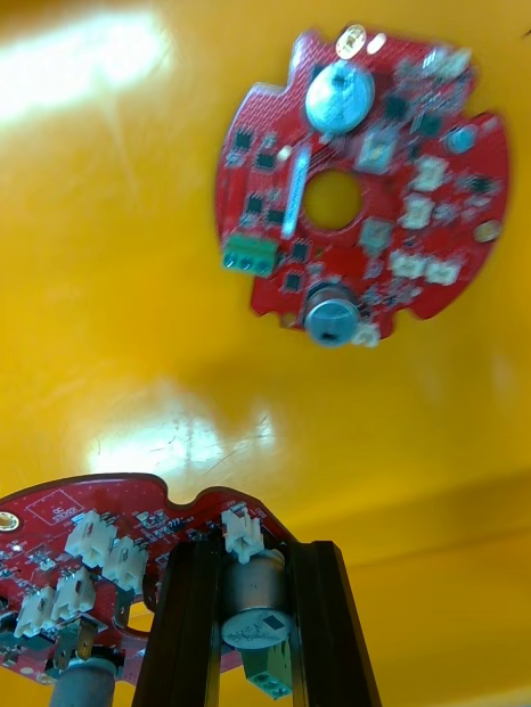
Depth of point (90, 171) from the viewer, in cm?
The depth is 13.7 cm.
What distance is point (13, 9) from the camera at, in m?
Roughly 0.116 m from the viewpoint.
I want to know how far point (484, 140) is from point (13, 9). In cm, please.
~13.6 cm
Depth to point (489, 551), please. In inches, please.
Somewhere near 9.1 in.
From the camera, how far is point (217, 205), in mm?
About 143 mm from the camera.
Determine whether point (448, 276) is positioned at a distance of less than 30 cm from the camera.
yes
